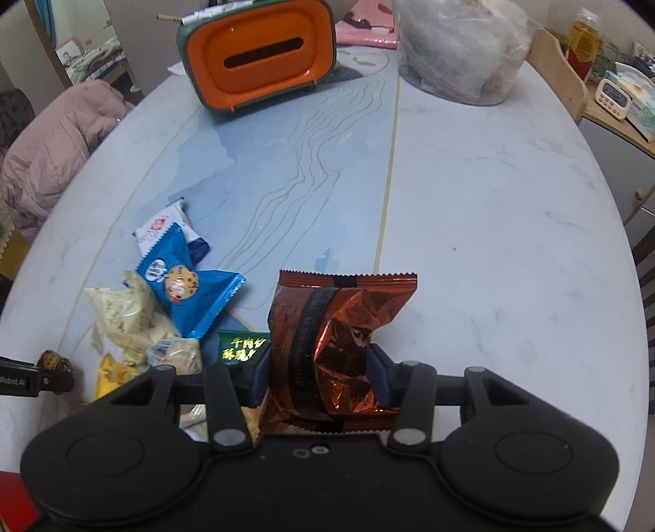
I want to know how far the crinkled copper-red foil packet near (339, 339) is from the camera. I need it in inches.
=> 5.0 inches.
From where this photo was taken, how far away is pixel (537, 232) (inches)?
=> 9.4 inches.
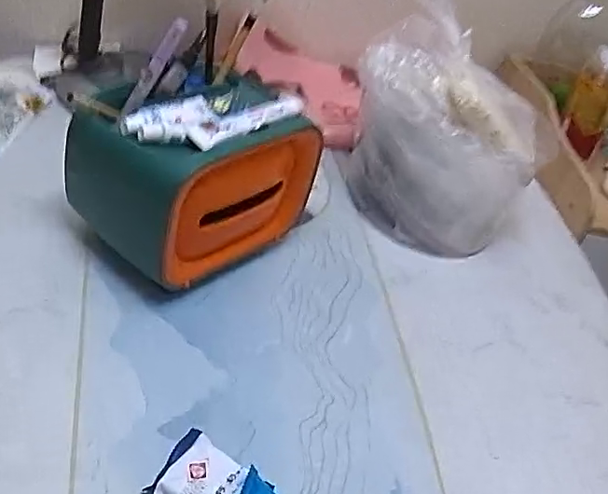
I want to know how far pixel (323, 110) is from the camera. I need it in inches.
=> 36.5 inches.
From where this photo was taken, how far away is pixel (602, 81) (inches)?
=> 35.7 inches.
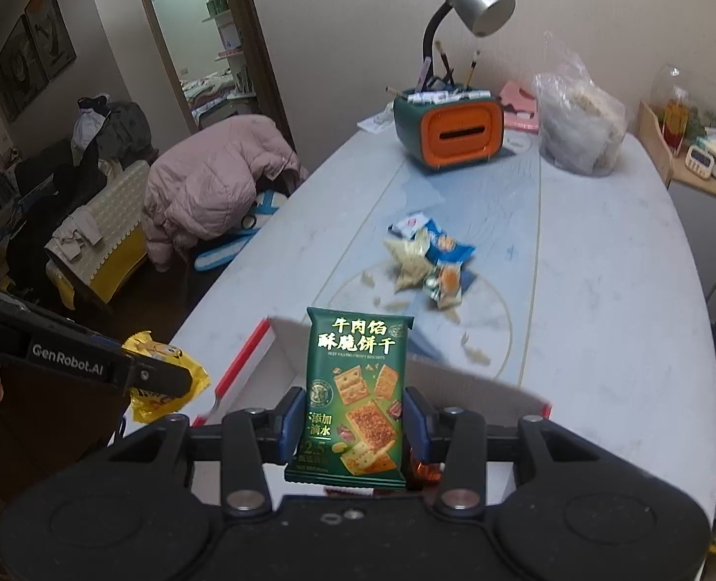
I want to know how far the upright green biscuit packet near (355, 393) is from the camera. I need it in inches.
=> 5.5 inches.
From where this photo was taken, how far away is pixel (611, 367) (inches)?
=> 14.1 inches.
